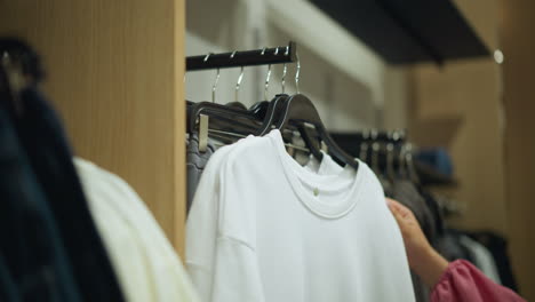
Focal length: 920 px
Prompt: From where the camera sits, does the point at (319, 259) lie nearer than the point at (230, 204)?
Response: No.

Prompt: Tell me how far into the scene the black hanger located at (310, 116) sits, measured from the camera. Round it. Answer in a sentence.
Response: Seen from the camera, the black hanger located at (310, 116) lies at a depth of 2.4 m.

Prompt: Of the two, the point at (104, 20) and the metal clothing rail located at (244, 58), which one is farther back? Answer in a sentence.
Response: When the point at (104, 20) and the metal clothing rail located at (244, 58) are compared by camera distance, the farther is the metal clothing rail located at (244, 58).

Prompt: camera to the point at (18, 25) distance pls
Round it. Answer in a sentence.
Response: From where the picture was taken, the point at (18, 25) is about 2.1 m away.

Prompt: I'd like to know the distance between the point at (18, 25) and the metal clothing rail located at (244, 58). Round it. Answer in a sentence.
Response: Between the point at (18, 25) and the metal clothing rail located at (244, 58), the distance is 0.5 m.

